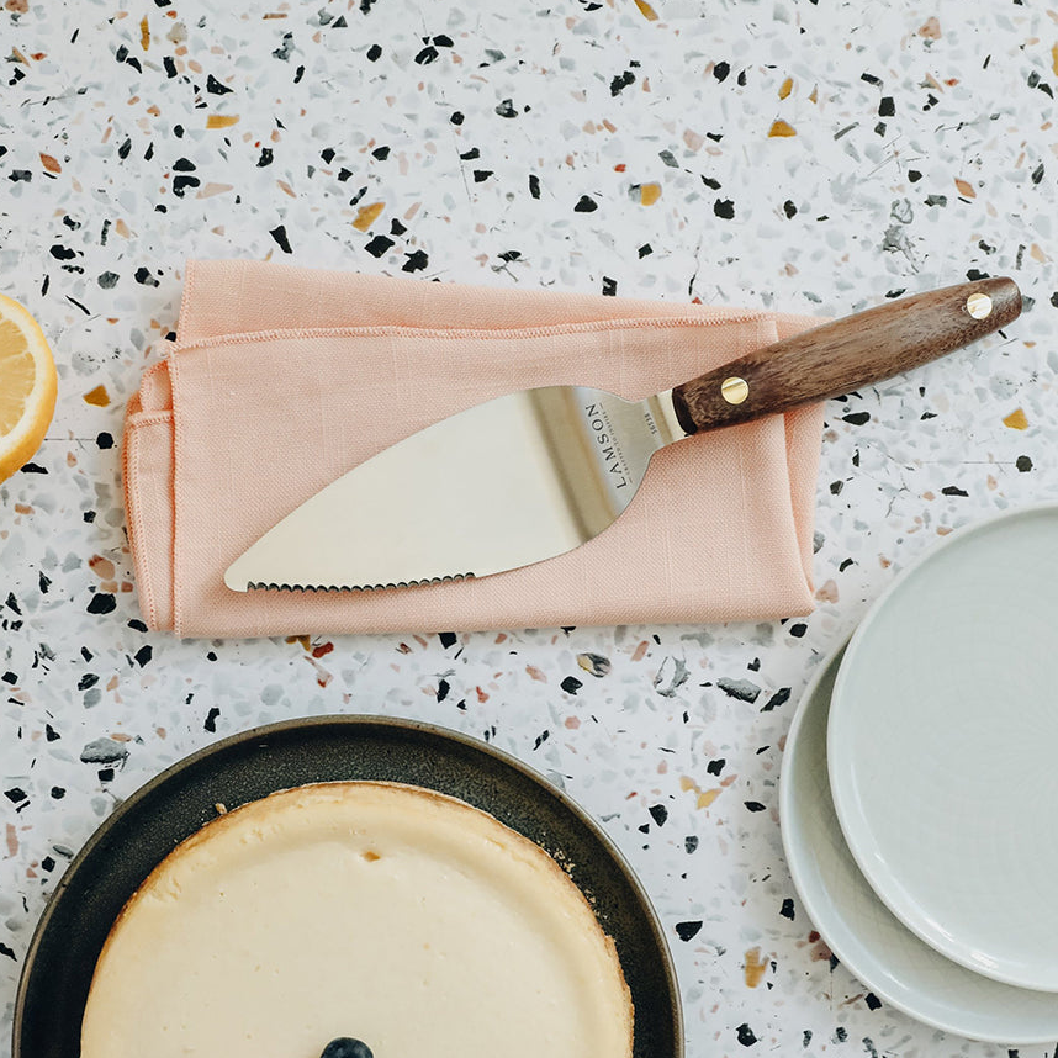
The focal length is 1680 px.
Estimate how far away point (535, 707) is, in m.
0.529
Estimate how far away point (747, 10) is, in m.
0.528
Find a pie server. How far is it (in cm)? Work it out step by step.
Position in the image: (578, 455)
Opposite edges: (225, 581), (1020, 297)
Size in the image = √((1020 − 225)² + (581 − 297)²) = 844 px
Real size ≈ 25.5 cm
Depth = focal length × real size ÷ size in the image = 1680 × 25.5 ÷ 844 = 50.8 cm
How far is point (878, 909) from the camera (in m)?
0.523
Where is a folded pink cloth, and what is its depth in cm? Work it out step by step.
Position in the image: (422, 368)
Opposite edges: (128, 423), (815, 479)
Size in the image = √((815 − 128)² + (479 − 423)²) = 689 px
Real size ≈ 21.1 cm
Depth = focal length × real size ÷ size in the image = 1680 × 21.1 ÷ 689 = 51.4 cm
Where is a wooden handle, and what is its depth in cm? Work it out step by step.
Position in the image: (846, 354)
Opposite edges: (677, 412), (1020, 296)
Size in the image = √((1020 − 677)² + (412 − 296)²) = 362 px
Real size ≈ 10.9 cm
Depth = focal length × real size ÷ size in the image = 1680 × 10.9 ÷ 362 = 50.6 cm
